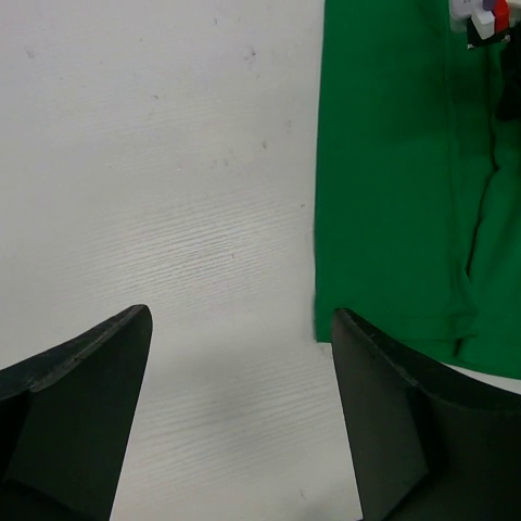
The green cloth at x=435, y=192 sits 37.7 cm from the camera.
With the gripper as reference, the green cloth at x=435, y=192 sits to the right.
